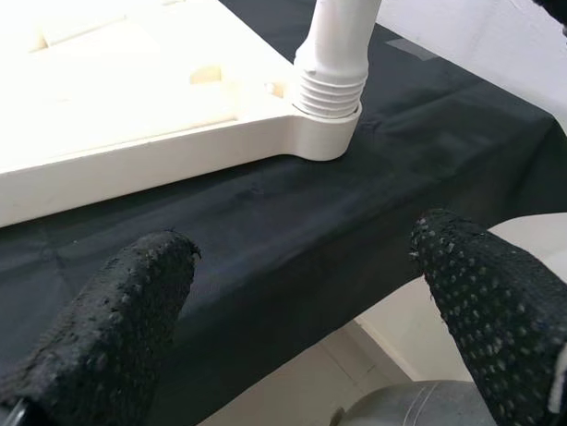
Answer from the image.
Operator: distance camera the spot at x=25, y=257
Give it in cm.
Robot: 20.8 cm
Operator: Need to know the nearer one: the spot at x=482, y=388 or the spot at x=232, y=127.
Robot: The spot at x=482, y=388
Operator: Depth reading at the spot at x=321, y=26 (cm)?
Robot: 24.9 cm
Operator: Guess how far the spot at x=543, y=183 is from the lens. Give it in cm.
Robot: 46.9 cm
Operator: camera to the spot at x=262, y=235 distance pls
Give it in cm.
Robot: 24.9 cm
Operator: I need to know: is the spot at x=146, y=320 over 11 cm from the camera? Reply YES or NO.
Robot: NO
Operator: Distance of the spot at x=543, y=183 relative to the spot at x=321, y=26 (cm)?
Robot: 38.4 cm
